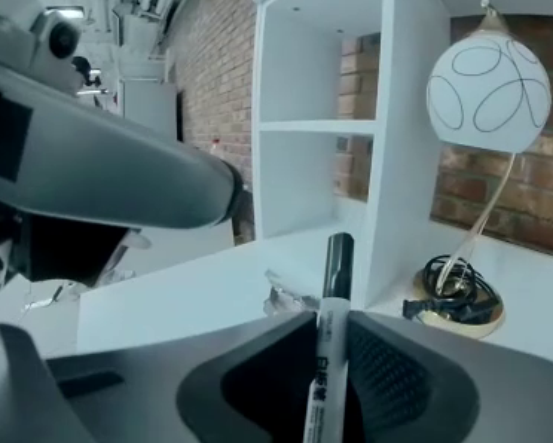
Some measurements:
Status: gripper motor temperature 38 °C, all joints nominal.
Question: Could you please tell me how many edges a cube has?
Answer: Twelve edges

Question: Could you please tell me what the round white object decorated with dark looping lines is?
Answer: A lamp shade

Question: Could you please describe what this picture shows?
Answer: A gripper holds an upright marker in front of a white tabletop and shelf unit, with a round patterned lamp, a robot arm and a brick wall also in view.

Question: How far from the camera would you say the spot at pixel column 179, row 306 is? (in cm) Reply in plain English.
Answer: Maybe 33.1 cm.

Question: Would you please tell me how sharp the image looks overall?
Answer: Somewhat soft and low-resolution

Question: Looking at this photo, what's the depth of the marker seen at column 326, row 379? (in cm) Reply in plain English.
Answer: Close to 10.1 cm.

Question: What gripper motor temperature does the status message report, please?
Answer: The gripper motor temperature is reported as 38 °C.

